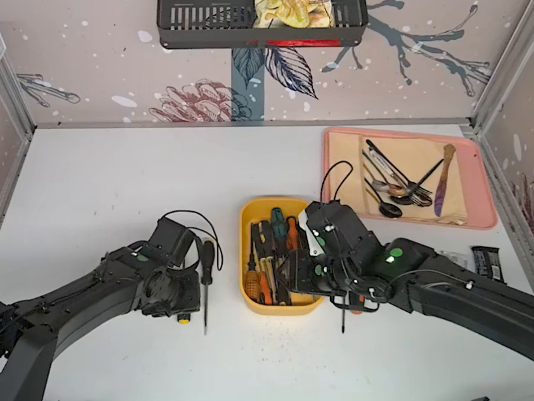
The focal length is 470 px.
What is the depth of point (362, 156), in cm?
115.2
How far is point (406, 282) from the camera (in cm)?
56.0
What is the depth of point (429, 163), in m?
1.146
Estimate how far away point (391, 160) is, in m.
1.146
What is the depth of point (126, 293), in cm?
60.2
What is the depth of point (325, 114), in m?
1.259
